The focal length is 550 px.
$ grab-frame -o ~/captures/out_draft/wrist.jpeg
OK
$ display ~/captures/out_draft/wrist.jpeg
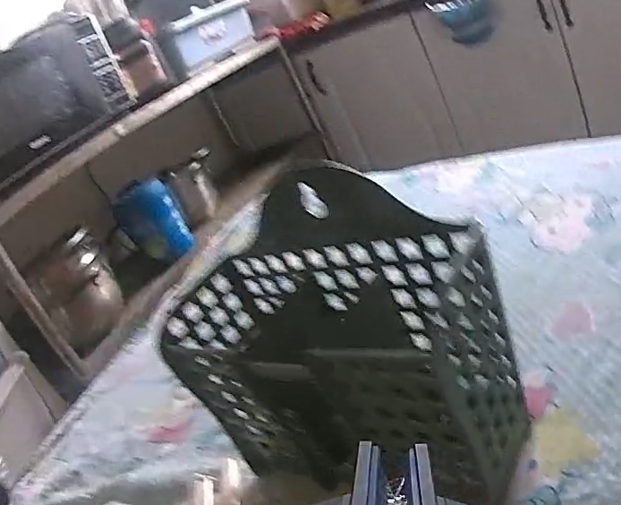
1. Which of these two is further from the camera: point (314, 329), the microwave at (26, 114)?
The microwave at (26, 114)
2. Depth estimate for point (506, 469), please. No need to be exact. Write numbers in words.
Twenty-four centimetres
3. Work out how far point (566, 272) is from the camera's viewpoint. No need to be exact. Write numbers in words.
Thirty-seven centimetres
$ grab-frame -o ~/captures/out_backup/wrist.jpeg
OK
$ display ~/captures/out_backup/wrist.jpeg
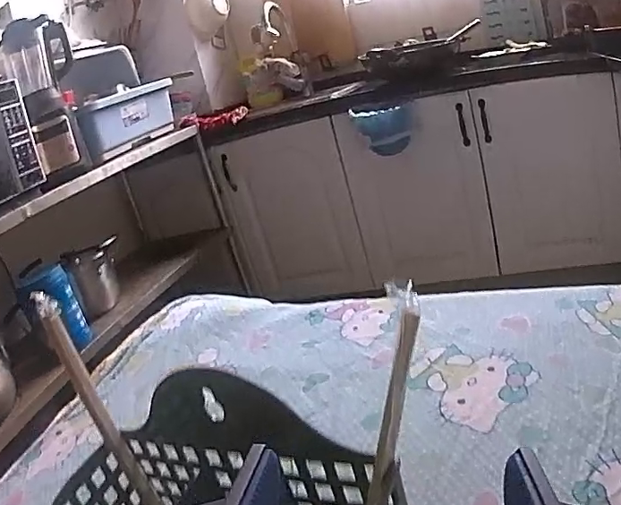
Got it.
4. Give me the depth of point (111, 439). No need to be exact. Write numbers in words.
Twenty-eight centimetres
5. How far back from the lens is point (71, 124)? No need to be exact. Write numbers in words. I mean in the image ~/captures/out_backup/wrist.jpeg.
One hundred twenty-five centimetres
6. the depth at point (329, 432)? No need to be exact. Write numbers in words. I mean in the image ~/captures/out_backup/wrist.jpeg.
Forty-two centimetres
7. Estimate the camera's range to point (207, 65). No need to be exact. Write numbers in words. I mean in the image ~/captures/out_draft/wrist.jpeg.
One hundred fifty-three centimetres
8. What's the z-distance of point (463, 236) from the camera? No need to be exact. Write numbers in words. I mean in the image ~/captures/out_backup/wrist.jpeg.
One hundred sixty-three centimetres
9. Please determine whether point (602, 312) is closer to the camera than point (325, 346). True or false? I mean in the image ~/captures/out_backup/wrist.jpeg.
True
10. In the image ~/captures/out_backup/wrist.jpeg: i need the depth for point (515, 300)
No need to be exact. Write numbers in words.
Fifty-four centimetres
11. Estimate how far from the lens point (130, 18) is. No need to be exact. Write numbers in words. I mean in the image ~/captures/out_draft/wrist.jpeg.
One hundred twenty-eight centimetres
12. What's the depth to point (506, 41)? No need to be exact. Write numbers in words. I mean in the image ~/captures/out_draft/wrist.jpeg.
One hundred forty-four centimetres
